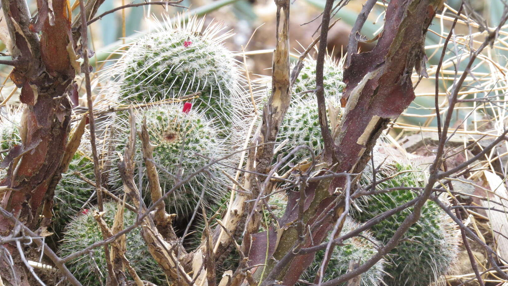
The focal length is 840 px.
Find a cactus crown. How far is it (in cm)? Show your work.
Pixel: (184, 69)
Edge pixels: (123, 55), (240, 83)
Size in pixels = √((240 - 123)² + (83 - 55)²) = 120 px
Actual size ≈ 9.1 cm
Depth = focal length · actual size / size in pixels = 840 · 9.1 / 120 = 63.7 cm
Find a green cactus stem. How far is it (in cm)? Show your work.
Pixel: (419, 238)
Edge pixels: (381, 166), (432, 283)
Size in pixels = √((432 - 381)² + (283 - 166)²) = 128 px
Actual size ≈ 9.2 cm
Depth = focal length · actual size / size in pixels = 840 · 9.2 / 128 = 60.4 cm
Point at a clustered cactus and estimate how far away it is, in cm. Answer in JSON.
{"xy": [210, 190], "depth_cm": 59.4}
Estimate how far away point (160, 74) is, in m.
0.63
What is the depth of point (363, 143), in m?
0.46
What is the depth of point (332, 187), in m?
0.46
